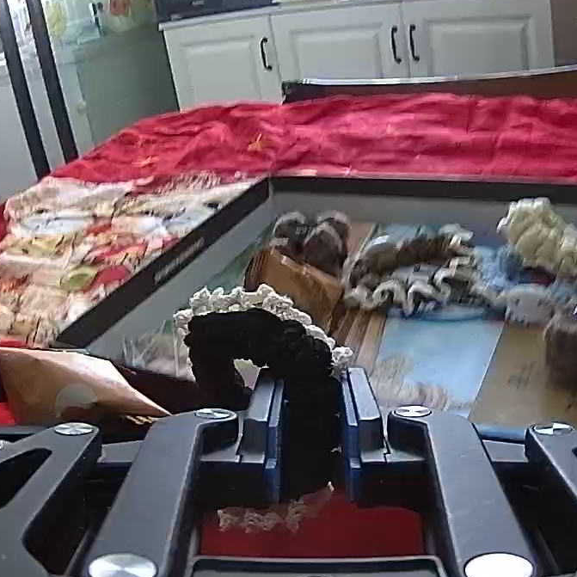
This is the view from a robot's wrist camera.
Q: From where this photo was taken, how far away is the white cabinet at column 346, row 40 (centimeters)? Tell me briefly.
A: 191 cm from the camera.
